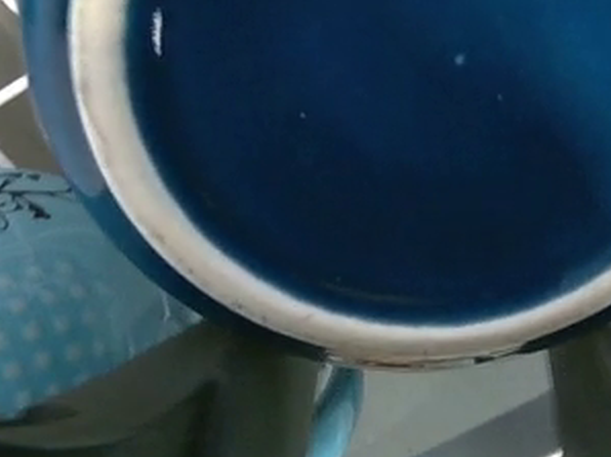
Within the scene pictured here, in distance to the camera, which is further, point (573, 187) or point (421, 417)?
point (421, 417)

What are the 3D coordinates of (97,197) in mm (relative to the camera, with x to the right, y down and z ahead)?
(-23, -4, 92)

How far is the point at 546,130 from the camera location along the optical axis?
0.273 feet

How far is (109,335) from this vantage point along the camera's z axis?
0.142 meters

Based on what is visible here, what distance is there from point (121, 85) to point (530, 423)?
98 mm

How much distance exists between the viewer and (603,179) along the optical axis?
0.278ft

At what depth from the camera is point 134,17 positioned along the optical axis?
83 millimetres

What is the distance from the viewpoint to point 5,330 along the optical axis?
0.452 feet

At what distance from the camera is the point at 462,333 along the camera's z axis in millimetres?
92

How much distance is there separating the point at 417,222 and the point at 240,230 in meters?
0.020

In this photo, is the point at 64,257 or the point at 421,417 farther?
the point at 421,417

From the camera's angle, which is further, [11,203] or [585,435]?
[11,203]

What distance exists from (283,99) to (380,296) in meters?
0.025

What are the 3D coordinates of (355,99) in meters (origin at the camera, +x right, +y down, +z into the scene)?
(0.005, -0.014, 0.084)

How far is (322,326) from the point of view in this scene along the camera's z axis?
0.094 metres

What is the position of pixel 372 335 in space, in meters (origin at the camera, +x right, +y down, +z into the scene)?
(0.008, 0.012, 0.093)

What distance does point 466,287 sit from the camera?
0.091m

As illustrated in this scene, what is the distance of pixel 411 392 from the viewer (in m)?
0.274

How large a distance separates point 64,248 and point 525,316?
8.9 cm

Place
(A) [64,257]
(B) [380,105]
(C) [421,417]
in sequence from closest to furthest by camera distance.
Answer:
1. (B) [380,105]
2. (A) [64,257]
3. (C) [421,417]

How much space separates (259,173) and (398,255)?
1.8cm

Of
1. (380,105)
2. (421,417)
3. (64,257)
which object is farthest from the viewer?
(421,417)
